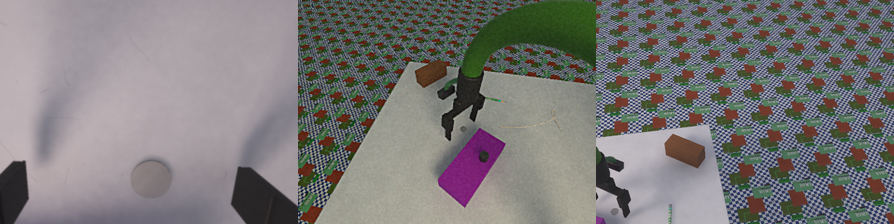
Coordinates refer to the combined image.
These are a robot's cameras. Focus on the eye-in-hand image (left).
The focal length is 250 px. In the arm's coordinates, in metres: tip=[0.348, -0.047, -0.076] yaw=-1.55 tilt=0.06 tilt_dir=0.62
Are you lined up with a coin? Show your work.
Coin: at (151, 178)
Spot straight below the gripper: (130, 173)
Gap right in the image: about 0.012 m
Gap up in the image: about -0.002 m
Image right, in the arm's axes = (cos(yaw), sin(yaw)) = (cos(-1.55), sin(-1.55)) = (0.021, -1.000)
Image up, in the arm's axes = (-sin(yaw), cos(yaw)) = (1.000, 0.021)
Move = gap right * image right + gap up * image up = 0.012 * (0.021, -1.000) + (-0.002) * (1.000, 0.021) = (-0.002, -0.012) m
Target = tip + move = (0.348, -0.047) + (-0.002, -0.012) = (0.346, -0.059) m
Distance to move = sqrt((-0.002)^2 + (-0.012)^2) = 0.012 m
Lined up (within 0.02 m)? 0.012 < 0.02, so yes
